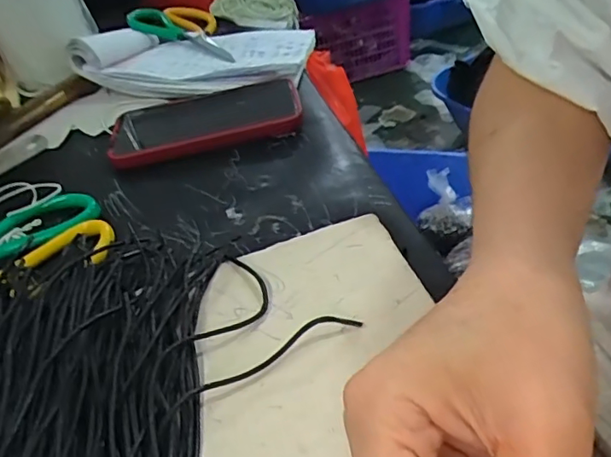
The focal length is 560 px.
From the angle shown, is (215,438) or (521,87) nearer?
(215,438)

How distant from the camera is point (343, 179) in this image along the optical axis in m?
0.408

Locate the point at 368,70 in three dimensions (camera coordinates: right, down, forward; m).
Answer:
(0.260, -0.655, 2.304)

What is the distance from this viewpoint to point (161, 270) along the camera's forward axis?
0.328 metres

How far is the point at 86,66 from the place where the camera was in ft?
1.792

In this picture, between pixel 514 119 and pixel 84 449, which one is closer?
pixel 84 449

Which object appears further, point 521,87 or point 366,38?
point 366,38

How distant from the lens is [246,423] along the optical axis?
9.70 inches

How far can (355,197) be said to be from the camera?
39.1 centimetres

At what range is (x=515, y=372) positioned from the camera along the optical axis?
14.9 centimetres

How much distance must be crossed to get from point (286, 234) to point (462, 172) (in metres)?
1.093

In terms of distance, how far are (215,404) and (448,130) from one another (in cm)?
176.5

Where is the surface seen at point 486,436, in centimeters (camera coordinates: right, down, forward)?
(4.9, 5.6, 15.1)

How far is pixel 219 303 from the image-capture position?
30.2 cm

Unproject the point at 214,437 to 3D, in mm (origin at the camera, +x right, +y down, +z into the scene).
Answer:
(-40, 92, 243)

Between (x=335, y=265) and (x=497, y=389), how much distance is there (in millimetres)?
167

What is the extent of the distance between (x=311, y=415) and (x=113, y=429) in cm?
8.4

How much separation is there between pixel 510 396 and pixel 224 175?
0.324 metres

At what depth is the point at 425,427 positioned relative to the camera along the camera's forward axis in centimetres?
14.9

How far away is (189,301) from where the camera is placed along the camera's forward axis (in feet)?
0.965

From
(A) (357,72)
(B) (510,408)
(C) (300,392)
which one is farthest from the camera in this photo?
(A) (357,72)

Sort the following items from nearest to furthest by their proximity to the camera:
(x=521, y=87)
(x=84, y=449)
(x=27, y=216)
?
(x=84, y=449) → (x=521, y=87) → (x=27, y=216)
